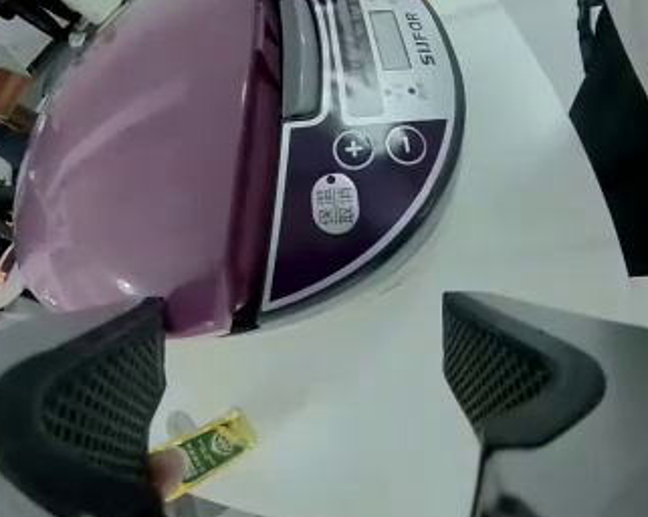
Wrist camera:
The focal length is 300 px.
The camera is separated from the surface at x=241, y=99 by 10.1 cm.
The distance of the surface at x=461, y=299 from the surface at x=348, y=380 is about 25.3 cm.
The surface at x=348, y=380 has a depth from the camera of 32.0 cm.
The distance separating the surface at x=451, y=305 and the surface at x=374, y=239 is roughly 3.4 cm.
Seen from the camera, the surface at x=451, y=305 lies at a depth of 9.5 cm.
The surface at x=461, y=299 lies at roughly 9.3 cm from the camera.
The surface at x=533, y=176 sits 26.8 cm from the camera.
